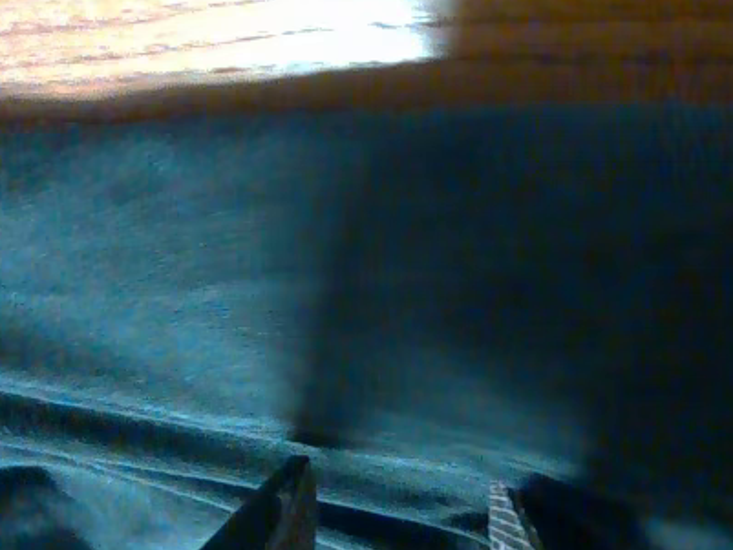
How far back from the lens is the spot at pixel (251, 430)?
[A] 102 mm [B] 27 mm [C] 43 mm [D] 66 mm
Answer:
A
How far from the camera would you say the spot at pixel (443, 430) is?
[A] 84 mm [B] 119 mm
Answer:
A
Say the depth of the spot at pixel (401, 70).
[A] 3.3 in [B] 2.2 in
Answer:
B
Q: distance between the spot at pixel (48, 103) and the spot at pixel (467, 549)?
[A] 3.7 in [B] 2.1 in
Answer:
A
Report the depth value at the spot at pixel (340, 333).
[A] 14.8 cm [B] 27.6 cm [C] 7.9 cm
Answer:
C
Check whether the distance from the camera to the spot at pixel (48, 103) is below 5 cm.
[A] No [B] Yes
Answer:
A
